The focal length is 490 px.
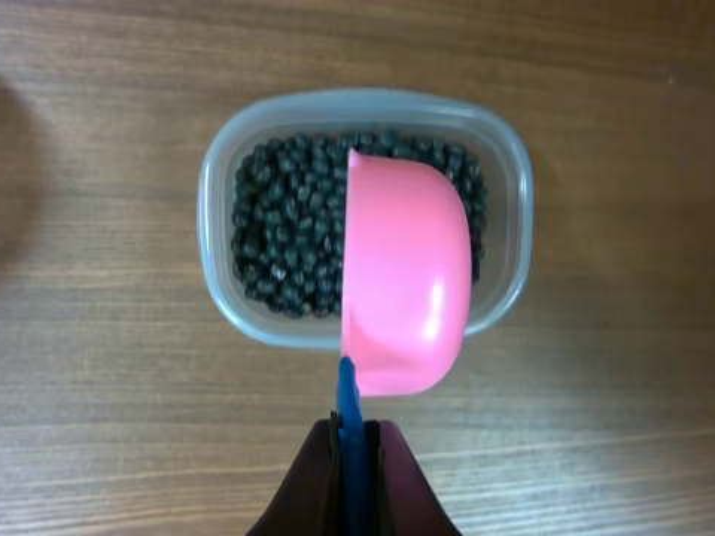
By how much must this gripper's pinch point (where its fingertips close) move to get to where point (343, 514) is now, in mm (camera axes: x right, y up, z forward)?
(-2, -3, -22)

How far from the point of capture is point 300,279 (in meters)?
0.241

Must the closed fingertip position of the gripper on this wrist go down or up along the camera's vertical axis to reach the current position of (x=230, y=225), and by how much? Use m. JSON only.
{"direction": "up", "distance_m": 0.055}

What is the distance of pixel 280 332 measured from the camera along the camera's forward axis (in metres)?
0.229

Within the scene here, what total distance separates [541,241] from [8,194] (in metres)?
0.326

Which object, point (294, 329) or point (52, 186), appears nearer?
point (294, 329)

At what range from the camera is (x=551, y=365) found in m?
0.343

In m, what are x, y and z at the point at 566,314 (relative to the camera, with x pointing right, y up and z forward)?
(0.148, -0.033, 0.340)

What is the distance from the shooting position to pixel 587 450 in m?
0.357

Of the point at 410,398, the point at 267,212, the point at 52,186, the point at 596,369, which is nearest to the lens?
the point at 267,212

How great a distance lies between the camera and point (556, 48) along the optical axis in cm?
31.4

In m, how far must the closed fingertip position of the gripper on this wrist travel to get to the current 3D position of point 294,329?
0.141

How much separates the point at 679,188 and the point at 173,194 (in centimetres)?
34.5

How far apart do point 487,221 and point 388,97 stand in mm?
90

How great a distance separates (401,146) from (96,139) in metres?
0.171

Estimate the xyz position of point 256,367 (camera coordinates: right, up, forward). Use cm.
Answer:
(-6.3, -6.2, 30.3)

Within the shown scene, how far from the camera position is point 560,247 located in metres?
0.332

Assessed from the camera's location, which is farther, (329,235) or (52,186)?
(52,186)

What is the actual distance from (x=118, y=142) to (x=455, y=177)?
0.190 m

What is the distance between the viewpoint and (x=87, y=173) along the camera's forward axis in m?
0.271

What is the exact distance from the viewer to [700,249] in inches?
13.93

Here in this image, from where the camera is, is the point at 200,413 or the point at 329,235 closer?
the point at 329,235

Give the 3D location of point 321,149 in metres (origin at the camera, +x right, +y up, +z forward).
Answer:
(-0.018, 0.060, 0.244)

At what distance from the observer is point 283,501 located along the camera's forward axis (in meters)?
0.062

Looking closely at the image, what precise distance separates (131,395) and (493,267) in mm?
226

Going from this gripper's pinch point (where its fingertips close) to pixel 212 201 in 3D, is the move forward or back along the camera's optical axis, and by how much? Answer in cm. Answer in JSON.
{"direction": "forward", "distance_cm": 12.3}

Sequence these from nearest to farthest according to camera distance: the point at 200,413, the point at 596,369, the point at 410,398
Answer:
the point at 200,413
the point at 410,398
the point at 596,369
